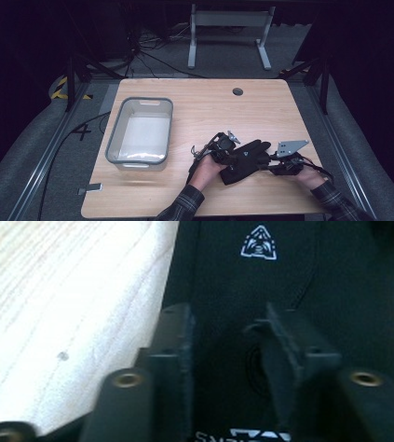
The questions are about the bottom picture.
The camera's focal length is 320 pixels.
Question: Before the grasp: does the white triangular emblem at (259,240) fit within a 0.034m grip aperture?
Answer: yep

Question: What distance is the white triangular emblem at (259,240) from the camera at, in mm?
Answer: approximately 133mm

